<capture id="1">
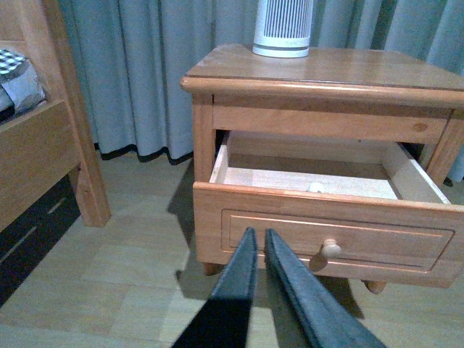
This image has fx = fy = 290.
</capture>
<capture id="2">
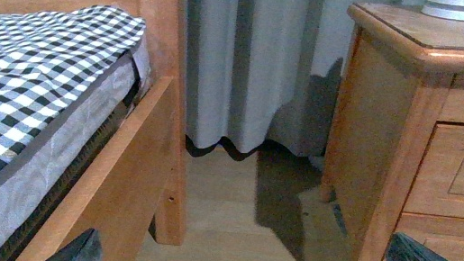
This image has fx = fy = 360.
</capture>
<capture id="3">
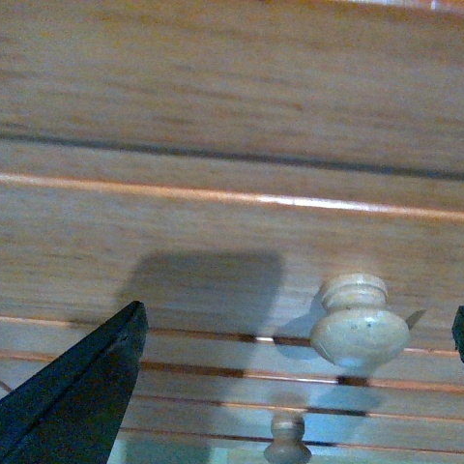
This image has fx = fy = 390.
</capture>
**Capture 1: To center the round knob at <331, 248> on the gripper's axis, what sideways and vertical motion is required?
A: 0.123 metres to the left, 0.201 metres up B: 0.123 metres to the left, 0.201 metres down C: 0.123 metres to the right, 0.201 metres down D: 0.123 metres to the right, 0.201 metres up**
C

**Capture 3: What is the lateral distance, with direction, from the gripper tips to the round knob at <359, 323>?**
0.013 metres to the right

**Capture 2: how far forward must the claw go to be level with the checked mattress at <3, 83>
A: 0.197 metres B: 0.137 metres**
A

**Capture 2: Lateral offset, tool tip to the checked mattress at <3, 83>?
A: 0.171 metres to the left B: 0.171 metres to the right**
A

